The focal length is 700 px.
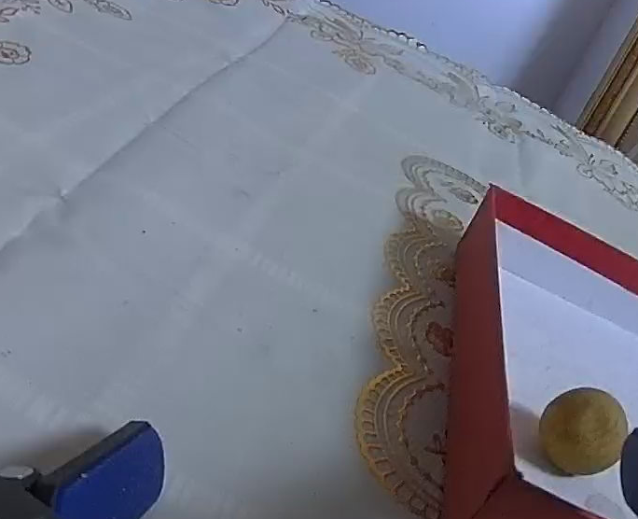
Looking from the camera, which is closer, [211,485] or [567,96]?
[211,485]

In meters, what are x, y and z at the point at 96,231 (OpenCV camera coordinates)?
(-0.073, -0.009, 0.221)

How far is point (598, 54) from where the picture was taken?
90.8cm

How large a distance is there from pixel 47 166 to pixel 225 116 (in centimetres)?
11.8

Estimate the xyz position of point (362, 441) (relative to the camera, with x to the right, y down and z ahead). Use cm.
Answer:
(1.2, 5.2, 19.3)

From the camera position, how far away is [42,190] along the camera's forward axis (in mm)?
227

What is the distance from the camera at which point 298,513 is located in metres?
0.16

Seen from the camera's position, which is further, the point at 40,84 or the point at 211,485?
the point at 40,84

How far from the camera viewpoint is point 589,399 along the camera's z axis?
0.678ft

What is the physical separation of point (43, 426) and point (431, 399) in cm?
12.3

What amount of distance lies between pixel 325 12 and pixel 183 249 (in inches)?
17.82

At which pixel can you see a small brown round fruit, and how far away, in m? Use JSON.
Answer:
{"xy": [584, 430], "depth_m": 0.204}

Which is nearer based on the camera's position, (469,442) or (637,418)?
(469,442)

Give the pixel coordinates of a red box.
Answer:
[475,382]

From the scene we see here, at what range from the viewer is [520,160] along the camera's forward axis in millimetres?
488

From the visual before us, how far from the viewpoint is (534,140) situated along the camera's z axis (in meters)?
0.53

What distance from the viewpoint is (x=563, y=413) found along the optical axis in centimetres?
20.9

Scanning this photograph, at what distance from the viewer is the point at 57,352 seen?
0.566ft
